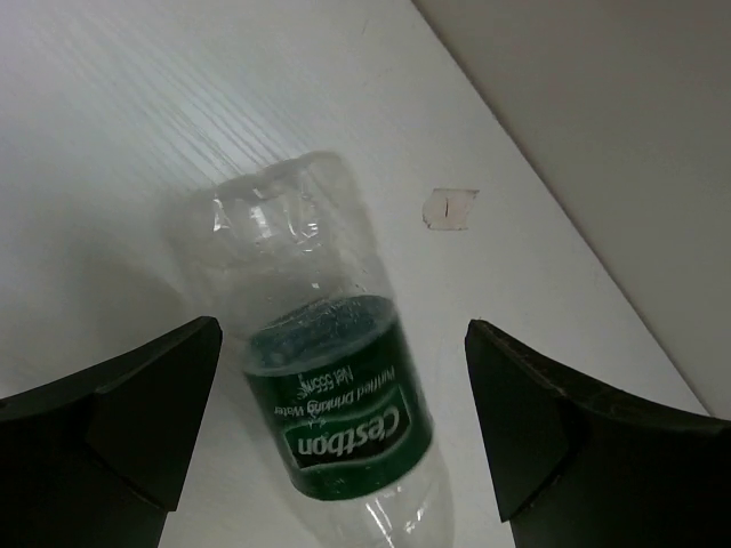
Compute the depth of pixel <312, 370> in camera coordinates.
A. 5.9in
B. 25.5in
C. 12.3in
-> A
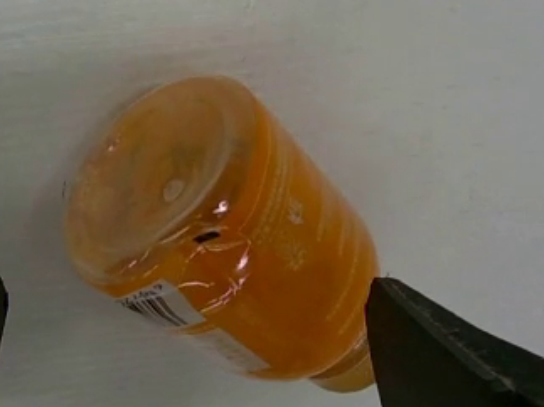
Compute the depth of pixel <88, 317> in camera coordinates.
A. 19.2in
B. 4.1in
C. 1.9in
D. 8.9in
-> D
